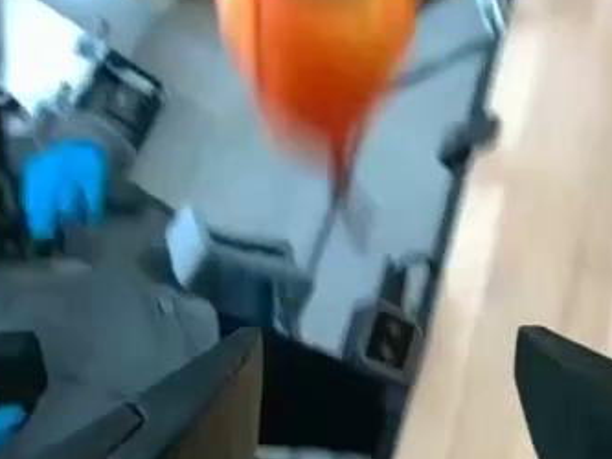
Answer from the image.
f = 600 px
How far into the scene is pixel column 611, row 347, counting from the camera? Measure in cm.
Roughly 30.2 centimeters from the viewpoint.
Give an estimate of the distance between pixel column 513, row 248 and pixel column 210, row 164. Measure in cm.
355.2 centimeters or so.
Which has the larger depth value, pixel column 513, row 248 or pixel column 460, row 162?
Pixel column 460, row 162.
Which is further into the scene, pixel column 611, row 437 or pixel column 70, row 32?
It's pixel column 70, row 32.
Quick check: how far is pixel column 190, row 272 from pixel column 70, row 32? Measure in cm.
Estimated: 433.3 centimeters.
